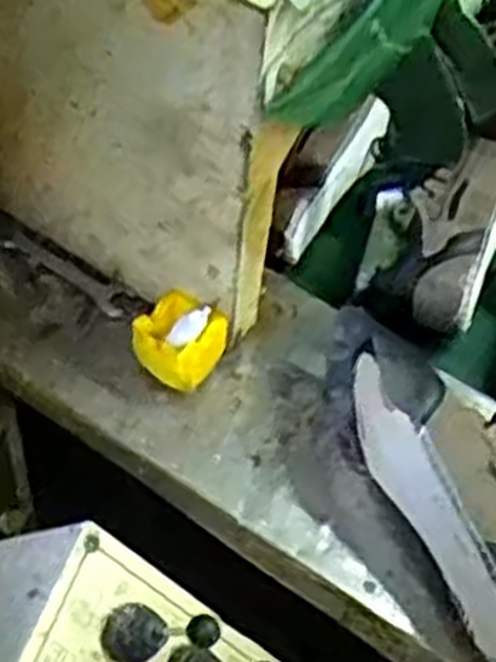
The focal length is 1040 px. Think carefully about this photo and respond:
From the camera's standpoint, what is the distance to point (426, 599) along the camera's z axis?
0.783 meters

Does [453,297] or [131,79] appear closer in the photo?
[131,79]

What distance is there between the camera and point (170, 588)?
70.6 centimetres

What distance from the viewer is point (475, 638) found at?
75.5 centimetres

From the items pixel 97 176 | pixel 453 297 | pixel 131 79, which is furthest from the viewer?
pixel 453 297

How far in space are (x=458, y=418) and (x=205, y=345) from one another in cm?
21.1

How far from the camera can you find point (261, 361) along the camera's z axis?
901mm

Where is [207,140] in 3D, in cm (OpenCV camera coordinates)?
(-2.8, -13.0, 73.2)

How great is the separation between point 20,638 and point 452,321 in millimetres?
503

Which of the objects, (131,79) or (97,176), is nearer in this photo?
(131,79)

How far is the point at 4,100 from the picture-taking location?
0.849 metres

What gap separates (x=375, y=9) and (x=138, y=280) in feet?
1.014

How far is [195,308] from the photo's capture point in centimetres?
84.8

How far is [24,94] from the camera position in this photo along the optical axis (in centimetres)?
82.6

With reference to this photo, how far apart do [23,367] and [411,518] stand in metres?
0.347

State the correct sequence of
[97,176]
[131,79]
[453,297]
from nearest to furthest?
[131,79]
[97,176]
[453,297]

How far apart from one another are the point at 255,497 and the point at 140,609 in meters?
0.181

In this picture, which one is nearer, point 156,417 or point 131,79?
point 131,79

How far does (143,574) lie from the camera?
696mm

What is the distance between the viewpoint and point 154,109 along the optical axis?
2.442ft

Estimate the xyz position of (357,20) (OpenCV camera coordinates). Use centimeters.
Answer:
(7.3, -20.7, 72.7)

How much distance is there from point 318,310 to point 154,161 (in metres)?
0.224

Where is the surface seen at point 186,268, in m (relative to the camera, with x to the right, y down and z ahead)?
(-0.051, -0.049, 0.850)
